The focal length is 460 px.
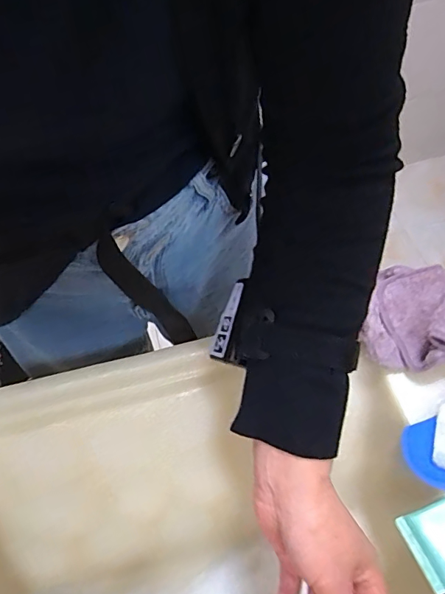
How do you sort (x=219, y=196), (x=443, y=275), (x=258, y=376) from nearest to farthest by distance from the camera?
(x=258, y=376) → (x=219, y=196) → (x=443, y=275)

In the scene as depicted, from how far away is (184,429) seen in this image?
0.484 meters

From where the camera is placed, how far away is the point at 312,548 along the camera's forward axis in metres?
0.286

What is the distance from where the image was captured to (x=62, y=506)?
453mm

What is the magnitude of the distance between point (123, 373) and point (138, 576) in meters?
0.233

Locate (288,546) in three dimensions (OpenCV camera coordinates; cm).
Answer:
(4.3, 16.3, 29.2)

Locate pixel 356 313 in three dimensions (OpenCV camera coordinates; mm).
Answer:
(91, 12, 313)

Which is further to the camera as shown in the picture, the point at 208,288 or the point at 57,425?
the point at 208,288

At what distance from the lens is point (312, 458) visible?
0.957 ft

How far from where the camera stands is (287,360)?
0.981ft

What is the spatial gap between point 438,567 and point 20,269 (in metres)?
0.412

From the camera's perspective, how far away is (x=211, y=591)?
1.602 feet

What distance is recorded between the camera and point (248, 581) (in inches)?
19.28

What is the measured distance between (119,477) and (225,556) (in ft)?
0.503

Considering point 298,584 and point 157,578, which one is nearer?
point 298,584

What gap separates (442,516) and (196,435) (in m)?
0.242

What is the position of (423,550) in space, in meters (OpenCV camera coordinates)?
(0.167, 0.212, 0.374)

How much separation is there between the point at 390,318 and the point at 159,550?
0.359 m

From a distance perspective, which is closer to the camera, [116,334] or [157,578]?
[157,578]

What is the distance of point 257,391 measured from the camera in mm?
317

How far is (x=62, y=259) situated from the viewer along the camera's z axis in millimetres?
374

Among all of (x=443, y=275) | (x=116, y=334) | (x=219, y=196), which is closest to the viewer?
(x=219, y=196)

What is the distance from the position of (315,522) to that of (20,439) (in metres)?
0.306
